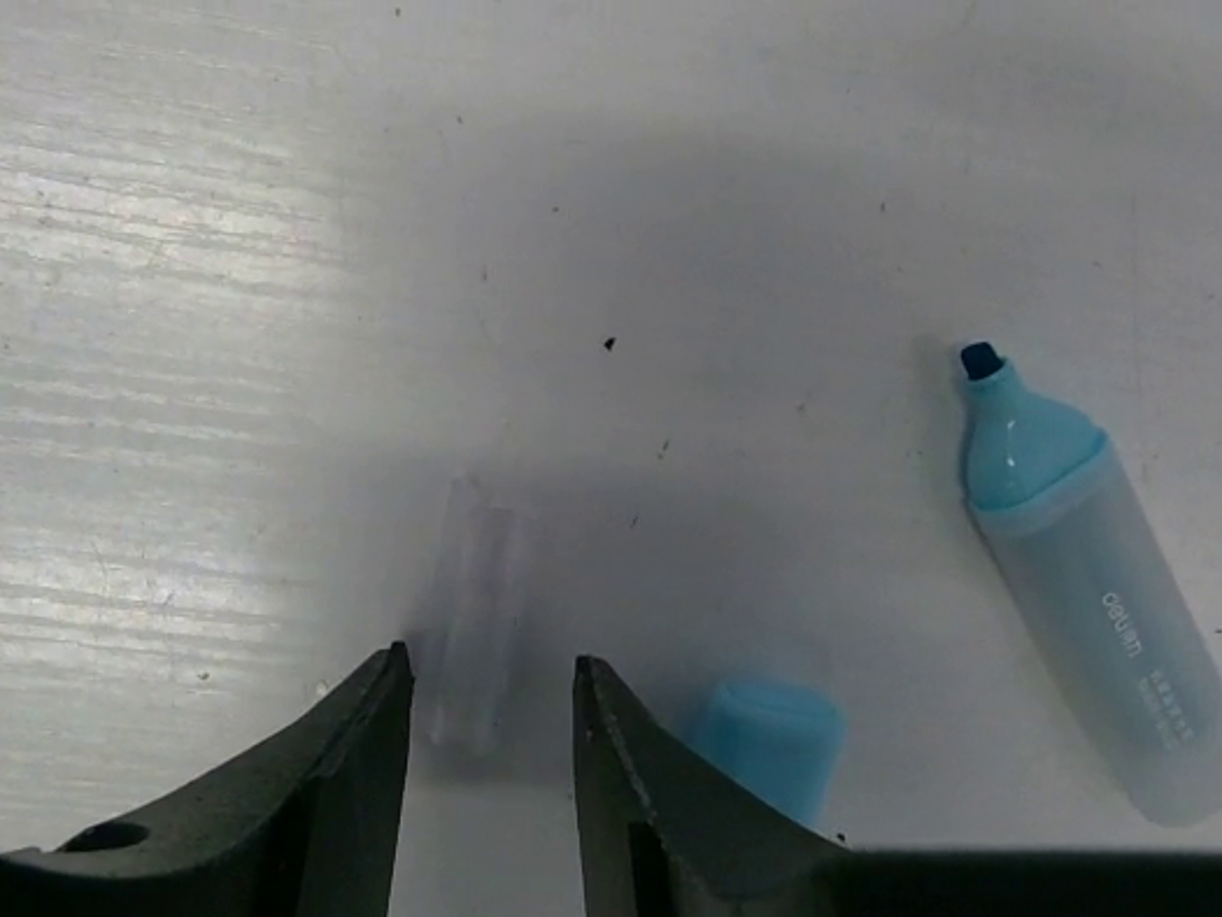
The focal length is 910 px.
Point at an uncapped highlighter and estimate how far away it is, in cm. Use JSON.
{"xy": [1104, 603], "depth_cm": 15.4}
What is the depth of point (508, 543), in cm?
14.9
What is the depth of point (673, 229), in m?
0.137
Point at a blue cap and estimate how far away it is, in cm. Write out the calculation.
Position in the image: (764, 741)
Opposite edges: (711, 692), (829, 771)
Size in pixels = √((829 − 711)² + (771 − 692)²) = 142 px
Actual size ≈ 2.3 cm
Distance = focal length × actual size ÷ size in pixels = 910 × 2.3 ÷ 142 = 14.7 cm
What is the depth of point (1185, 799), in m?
0.171
